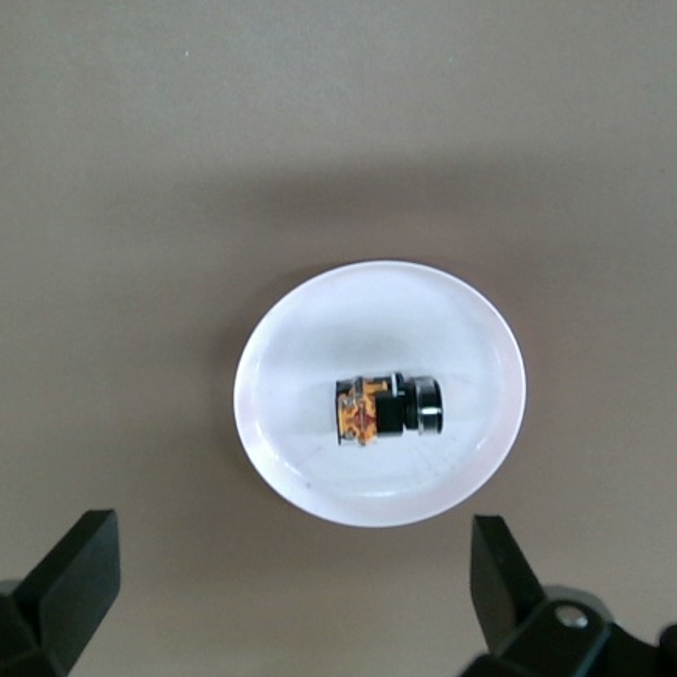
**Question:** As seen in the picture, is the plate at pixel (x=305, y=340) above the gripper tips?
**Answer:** Yep.

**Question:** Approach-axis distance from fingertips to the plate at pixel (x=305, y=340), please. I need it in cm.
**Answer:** Around 22.5 cm forward.

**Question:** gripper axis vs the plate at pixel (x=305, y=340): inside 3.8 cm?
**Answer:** yep

